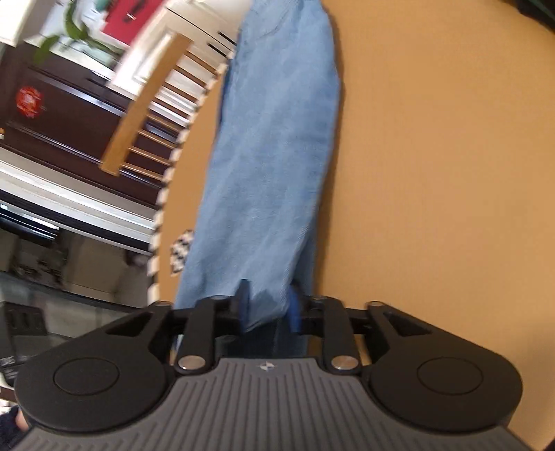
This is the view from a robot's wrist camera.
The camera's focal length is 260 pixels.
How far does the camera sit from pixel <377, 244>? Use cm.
13.1 cm
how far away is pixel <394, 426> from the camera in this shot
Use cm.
3.4 cm
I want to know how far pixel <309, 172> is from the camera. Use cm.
15.6 cm
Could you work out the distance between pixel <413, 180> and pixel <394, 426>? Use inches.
5.0 in
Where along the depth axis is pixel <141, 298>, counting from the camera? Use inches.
79.7 in
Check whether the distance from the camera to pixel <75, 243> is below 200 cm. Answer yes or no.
No
